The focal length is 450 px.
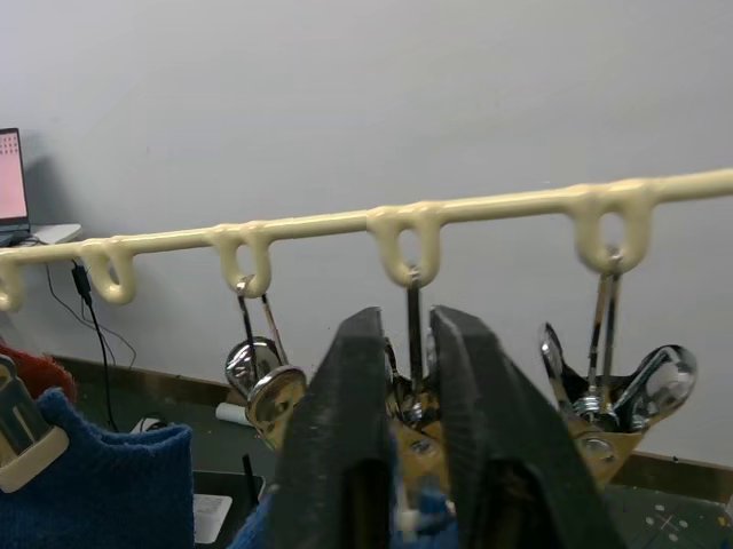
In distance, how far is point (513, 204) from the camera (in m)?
0.11

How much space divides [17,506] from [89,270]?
99 mm

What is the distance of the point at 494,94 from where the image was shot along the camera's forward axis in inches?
27.42

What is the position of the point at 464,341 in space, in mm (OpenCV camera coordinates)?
(18, 12, 81)

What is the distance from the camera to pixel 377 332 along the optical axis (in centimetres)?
8.5

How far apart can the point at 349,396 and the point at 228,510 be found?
1.03 metres

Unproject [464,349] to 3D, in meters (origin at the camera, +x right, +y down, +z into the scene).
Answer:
(0.017, 0.013, 0.079)

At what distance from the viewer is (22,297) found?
149 mm

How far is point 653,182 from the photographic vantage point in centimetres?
10.3

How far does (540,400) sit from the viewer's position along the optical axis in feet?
0.23

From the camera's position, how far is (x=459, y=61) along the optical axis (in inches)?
27.22

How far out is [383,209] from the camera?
0.12 meters

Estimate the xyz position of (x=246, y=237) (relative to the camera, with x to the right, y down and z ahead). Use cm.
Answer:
(-3.4, -1.0, 12.6)

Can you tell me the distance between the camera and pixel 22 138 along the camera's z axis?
103.6 cm
